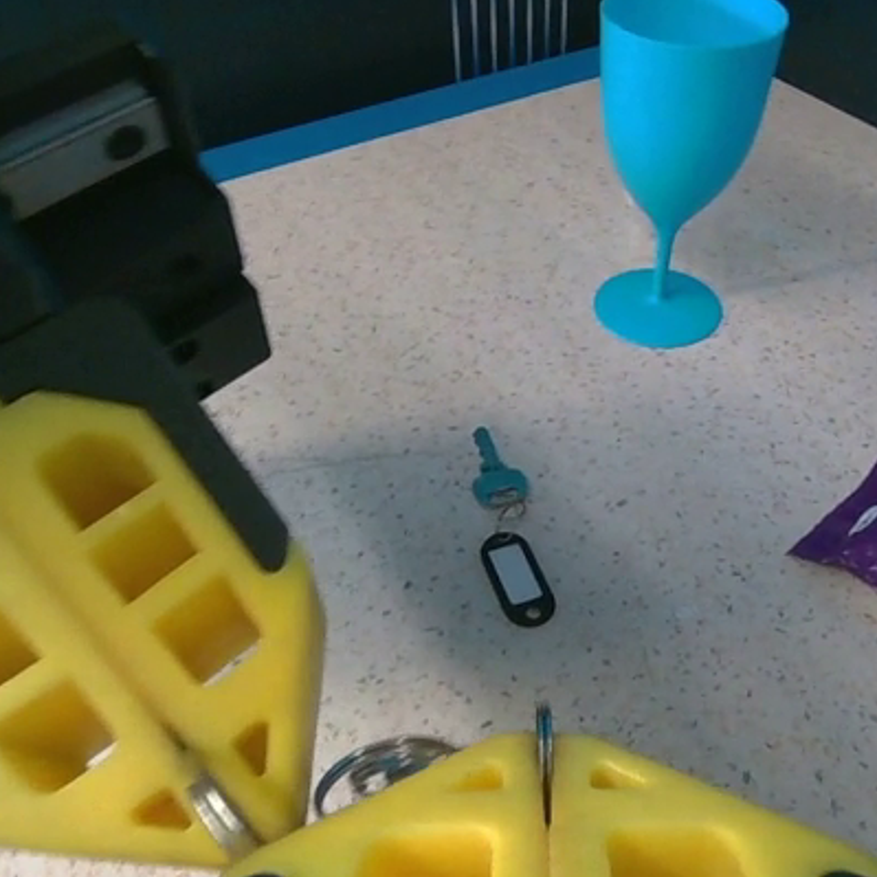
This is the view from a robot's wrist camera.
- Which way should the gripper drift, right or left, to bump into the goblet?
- Right.
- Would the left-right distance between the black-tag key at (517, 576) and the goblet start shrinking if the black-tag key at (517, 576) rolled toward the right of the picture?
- Yes.
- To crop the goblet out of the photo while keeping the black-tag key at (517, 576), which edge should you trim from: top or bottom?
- Top.
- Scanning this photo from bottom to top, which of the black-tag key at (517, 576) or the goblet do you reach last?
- The goblet.
